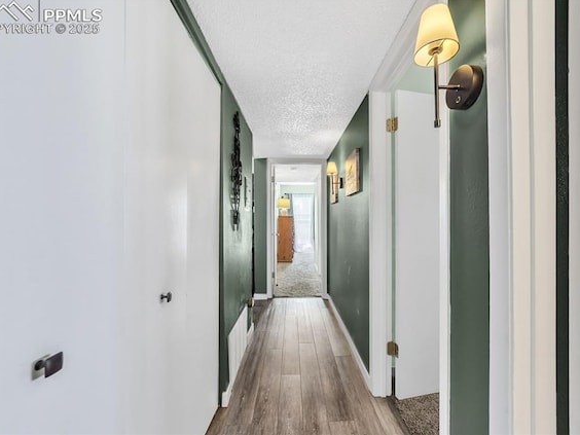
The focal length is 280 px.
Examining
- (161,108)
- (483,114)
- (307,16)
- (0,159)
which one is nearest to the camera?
(0,159)

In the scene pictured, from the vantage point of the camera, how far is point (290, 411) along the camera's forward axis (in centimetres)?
178

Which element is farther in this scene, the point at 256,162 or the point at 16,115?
the point at 256,162

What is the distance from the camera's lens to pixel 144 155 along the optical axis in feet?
3.00

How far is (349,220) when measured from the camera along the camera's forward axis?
9.45ft

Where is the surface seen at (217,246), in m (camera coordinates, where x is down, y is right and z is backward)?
(0.19, -0.46, -1.81)

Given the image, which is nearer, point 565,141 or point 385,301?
point 565,141

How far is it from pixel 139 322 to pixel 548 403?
1083 mm

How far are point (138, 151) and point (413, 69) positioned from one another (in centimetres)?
187

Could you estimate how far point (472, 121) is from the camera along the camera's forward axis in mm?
864

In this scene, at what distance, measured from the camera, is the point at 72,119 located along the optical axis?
2.18 feet

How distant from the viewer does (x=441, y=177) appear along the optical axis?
1.07 meters

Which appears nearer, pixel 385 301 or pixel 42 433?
pixel 42 433

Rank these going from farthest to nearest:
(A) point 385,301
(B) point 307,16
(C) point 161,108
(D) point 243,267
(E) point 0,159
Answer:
1. (D) point 243,267
2. (A) point 385,301
3. (B) point 307,16
4. (C) point 161,108
5. (E) point 0,159

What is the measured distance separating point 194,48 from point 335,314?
3.29 meters

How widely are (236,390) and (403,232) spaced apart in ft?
5.42

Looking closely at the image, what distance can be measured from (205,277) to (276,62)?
4.42 feet

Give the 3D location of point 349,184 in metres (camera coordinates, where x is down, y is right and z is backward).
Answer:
(-0.33, 0.60, -2.75)

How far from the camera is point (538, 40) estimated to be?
0.57 meters

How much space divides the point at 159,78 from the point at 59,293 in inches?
30.4

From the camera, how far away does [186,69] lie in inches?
50.0

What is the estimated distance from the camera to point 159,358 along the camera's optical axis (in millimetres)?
1055

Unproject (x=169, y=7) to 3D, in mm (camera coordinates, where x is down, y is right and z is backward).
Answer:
(-807, -461, -1083)
